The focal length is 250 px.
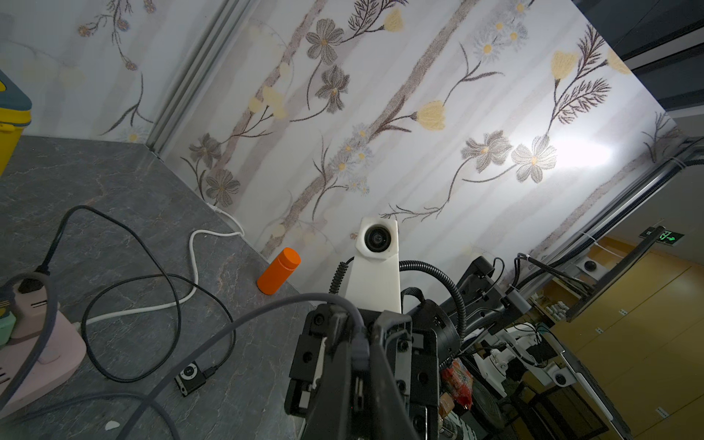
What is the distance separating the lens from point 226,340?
1.492 feet

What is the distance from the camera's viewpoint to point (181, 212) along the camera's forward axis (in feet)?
1.976

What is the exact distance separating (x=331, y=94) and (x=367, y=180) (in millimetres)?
242

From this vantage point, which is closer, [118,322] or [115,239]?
[118,322]

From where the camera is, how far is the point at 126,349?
1.119 ft

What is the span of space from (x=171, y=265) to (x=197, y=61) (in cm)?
52.6

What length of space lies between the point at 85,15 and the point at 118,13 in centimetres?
5.3

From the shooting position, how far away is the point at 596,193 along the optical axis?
63.5cm

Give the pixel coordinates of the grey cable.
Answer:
(266,309)

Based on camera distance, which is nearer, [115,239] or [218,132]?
[115,239]

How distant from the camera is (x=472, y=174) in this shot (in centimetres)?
67.1

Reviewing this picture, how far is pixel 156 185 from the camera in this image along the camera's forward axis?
1.983ft

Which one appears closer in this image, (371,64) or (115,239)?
(115,239)

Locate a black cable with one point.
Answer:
(231, 347)

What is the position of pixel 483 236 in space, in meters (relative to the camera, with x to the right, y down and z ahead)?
(0.360, 0.050, 0.704)

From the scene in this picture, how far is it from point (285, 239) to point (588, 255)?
84.2cm

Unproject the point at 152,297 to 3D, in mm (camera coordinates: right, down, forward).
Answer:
(-347, 127, 415)

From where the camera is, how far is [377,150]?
693 millimetres

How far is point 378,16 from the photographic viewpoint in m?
0.618
